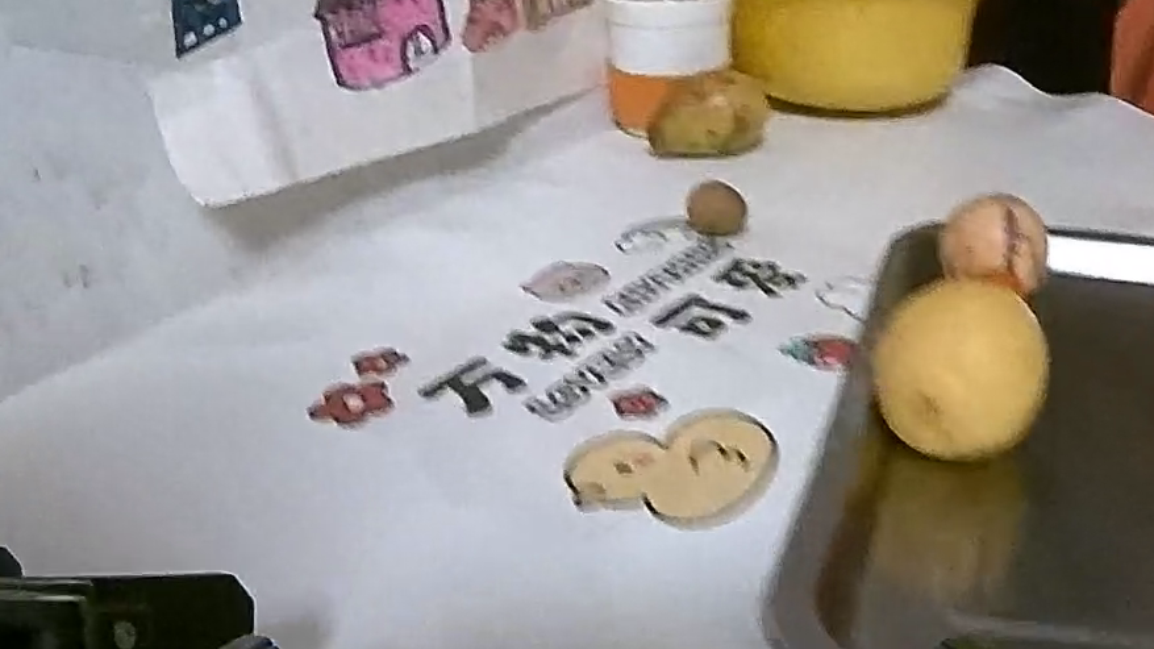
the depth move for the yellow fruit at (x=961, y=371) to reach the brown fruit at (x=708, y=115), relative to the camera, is farther
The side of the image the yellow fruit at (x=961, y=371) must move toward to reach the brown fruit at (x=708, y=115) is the left.
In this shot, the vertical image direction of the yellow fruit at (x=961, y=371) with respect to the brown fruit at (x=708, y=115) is down.
